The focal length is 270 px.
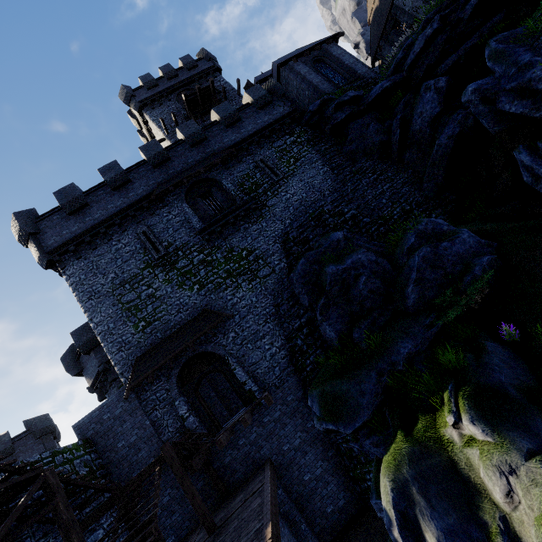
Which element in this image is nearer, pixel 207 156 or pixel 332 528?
pixel 332 528

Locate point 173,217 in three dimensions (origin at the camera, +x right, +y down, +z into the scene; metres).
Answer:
(-6.32, -3.47, 17.50)

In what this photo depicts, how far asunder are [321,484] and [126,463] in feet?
29.5

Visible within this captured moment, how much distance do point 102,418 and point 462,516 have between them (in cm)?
1450

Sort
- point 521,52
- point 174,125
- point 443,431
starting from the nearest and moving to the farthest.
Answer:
point 443,431 → point 521,52 → point 174,125

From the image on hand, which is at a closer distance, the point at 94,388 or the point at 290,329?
the point at 290,329

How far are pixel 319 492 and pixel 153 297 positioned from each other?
12729mm

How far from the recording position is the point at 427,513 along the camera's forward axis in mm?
6035

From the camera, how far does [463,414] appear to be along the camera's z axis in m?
6.59

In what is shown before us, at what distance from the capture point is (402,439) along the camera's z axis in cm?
731

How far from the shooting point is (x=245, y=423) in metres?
10.6

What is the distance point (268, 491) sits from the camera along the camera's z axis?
8.96 m

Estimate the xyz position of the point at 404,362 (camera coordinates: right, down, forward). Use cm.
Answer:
(442, 302, 898)

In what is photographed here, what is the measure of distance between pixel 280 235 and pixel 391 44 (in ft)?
79.9

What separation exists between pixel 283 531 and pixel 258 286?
1052 centimetres

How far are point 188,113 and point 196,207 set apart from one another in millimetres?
15303

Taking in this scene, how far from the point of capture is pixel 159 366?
13.4m

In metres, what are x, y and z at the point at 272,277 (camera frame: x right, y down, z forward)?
(0.08, 0.38, 16.06)

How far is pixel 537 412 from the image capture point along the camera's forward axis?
623 centimetres

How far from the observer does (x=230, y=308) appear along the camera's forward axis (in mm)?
15352

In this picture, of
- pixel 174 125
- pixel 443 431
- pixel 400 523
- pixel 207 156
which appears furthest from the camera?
pixel 174 125

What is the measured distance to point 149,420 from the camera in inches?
523

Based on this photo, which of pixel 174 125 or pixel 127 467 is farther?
pixel 174 125
